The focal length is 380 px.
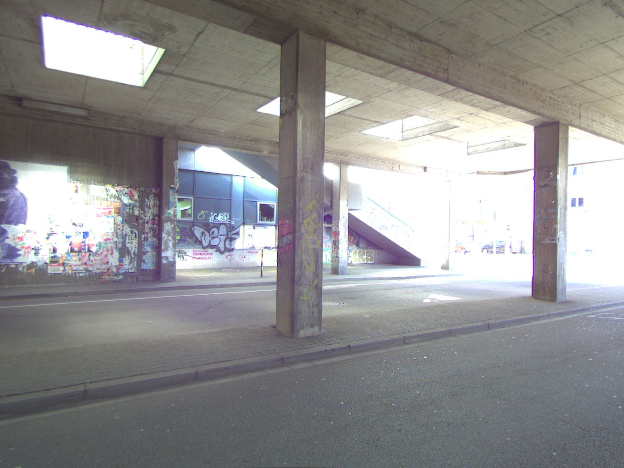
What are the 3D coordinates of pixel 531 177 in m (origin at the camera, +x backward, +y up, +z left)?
(-9.73, 1.33, -5.39)

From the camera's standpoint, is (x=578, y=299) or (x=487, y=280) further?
(x=487, y=280)

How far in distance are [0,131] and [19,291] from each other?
4.19 m

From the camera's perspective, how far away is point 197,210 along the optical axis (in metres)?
16.3

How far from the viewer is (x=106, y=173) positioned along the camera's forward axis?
1130cm

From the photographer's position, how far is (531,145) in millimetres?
9795

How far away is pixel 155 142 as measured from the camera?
1209cm

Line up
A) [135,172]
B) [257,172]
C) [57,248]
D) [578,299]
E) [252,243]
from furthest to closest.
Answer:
[252,243] → [257,172] → [135,172] → [57,248] → [578,299]

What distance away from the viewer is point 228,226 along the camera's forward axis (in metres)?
17.1

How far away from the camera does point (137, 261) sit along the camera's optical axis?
11.8 m

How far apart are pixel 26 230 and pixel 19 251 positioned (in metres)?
0.58

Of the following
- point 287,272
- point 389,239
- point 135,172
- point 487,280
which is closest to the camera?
point 287,272

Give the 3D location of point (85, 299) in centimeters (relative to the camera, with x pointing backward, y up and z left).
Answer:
(-846, -143, 514)

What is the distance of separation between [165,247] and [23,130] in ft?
16.0

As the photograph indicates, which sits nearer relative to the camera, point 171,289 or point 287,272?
point 287,272

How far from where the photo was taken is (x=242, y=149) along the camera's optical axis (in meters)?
13.9

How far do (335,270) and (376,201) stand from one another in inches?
205

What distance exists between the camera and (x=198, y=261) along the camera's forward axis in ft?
53.6

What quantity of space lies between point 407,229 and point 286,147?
1652cm

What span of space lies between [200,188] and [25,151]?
6.94 meters

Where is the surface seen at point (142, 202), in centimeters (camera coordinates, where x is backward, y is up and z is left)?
(-1183, 96, 533)

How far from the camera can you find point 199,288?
10.8m

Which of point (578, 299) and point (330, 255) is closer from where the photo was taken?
point (578, 299)
